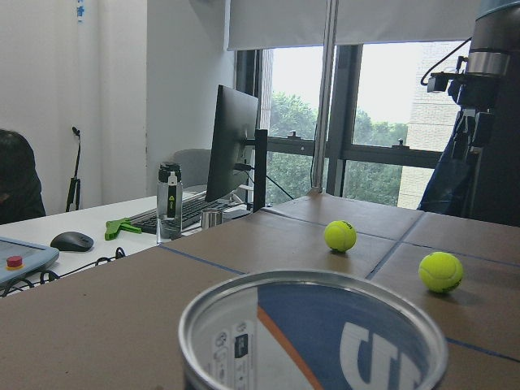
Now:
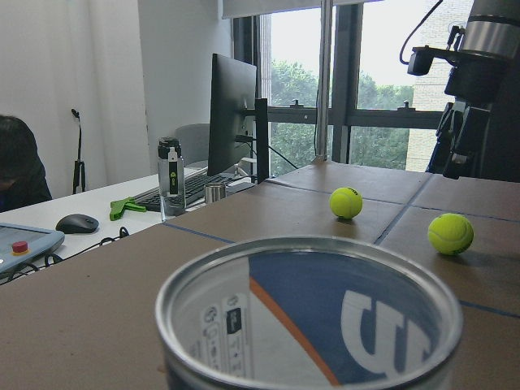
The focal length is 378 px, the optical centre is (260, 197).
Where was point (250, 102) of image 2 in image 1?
[251, 132]
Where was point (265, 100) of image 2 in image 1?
[265, 131]
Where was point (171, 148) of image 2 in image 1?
[172, 172]
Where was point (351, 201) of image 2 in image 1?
[345, 235]
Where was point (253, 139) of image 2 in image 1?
[252, 168]
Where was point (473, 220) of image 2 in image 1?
[462, 259]
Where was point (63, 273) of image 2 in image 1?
[59, 291]
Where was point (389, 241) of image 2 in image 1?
[381, 276]
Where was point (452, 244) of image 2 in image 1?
[442, 282]
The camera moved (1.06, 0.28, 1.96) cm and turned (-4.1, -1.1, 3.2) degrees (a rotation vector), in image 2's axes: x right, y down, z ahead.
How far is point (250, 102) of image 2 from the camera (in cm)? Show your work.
Match in image 1: (251, 132)
Lens distortion: small
Without the rotation = (251, 132) rotated by (4.1, 1.1, -3.2) degrees = (254, 104)
Parallax in x = 254 - 250 = 4 px, too small to triangulate
Depth by eye ≈ 132.0 cm
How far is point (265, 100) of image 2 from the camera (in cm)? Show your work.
Match in image 1: (265, 131)
Lens distortion: small
Without the rotation = (265, 131) rotated by (4.1, 1.1, -3.2) degrees = (268, 102)
Parallax in x = 268 - 265 = 3 px, too small to triangulate
Depth by eye ≈ 119.1 cm
